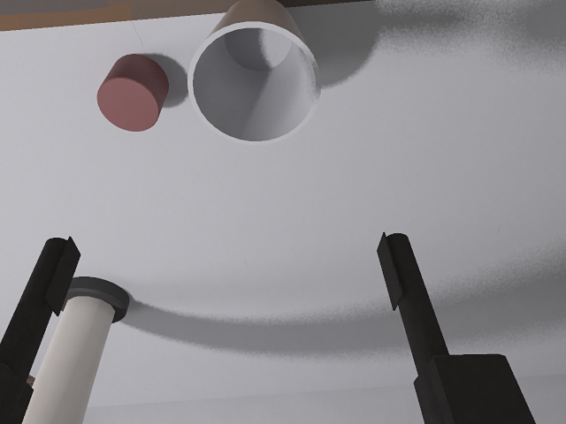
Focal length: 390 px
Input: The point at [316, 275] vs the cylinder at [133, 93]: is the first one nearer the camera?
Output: No.
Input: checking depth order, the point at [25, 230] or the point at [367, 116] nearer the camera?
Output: The point at [367, 116].
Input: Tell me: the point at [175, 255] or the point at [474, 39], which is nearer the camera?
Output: The point at [474, 39].
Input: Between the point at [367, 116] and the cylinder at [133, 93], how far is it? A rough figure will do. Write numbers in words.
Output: One hundred eighty-three millimetres.
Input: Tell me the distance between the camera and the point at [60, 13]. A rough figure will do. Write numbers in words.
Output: Two hundred sixty-three millimetres.
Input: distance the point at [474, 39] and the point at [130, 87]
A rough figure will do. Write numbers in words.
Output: Two hundred forty-three millimetres.
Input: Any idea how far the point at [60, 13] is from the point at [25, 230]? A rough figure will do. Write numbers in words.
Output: Two hundred sixty-two millimetres.
